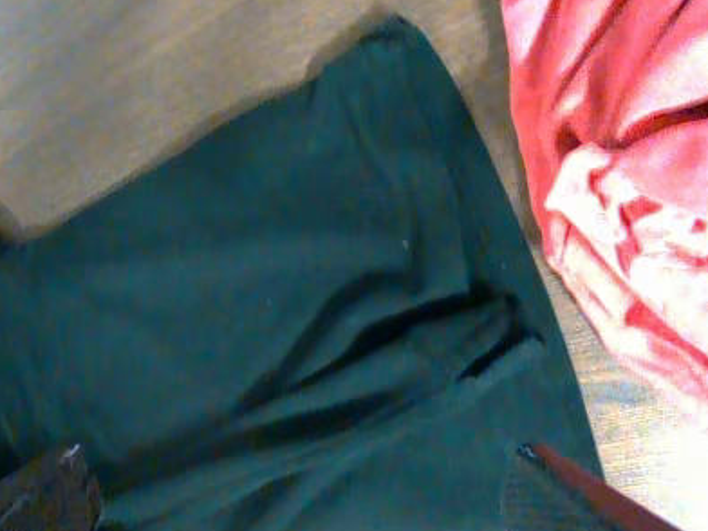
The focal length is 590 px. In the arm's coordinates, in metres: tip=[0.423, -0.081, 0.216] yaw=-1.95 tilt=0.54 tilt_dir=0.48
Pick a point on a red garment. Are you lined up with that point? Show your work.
Red garment: pixel (692, 38)
Spot straight below the gripper: (480, 295)
Error right in the image ≈ 0.073 m
Error up in the image ≈ 0.100 m
Image right, in the arm's axes = (cos(yaw), sin(yaw)) = (cos(-1.95), sin(-1.95)) = (-0.370, -0.929)
Image up, in the arm's axes = (-sin(yaw), cos(yaw)) = (0.929, -0.370)
Move = error right × image right + error up × image up = 0.073 × (-0.370, -0.929) + 0.100 × (0.929, -0.370) = (0.066, -0.105) m
Goal = tip + move = (0.423, -0.081) + (0.066, -0.105) = (0.489, -0.186) m
Length of the move = √(0.066² + (-0.105)²) = 0.124 m
Lined up (within 0.02 m)? 0.124 ≥ 0.02, so no
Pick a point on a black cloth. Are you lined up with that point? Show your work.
Black cloth: pixel (271, 327)
Spot straight below the gripper: (480, 295)
Error right in the image ≈ -0.119 m
Error up in the image ≈ -0.027 m
Image right, in the arm's axes = (cos(yaw), sin(yaw)) = (cos(-1.95), sin(-1.95)) = (-0.370, -0.929)
Image up, in the arm's axes = (-sin(yaw), cos(yaw)) = (0.929, -0.370)
Move = error right × image right + error up × image up = -0.119 × (-0.370, -0.929) + (-0.027) × (0.929, -0.370) = (0.019, 0.121) m
Goal = tip + move = (0.423, -0.081) + (0.019, 0.121) = (0.442, 0.040) m
Length of the move = √(0.019² + 0.121²) = 0.122 m
Lined up (within 0.02 m)? 0.122 ≥ 0.02, so no
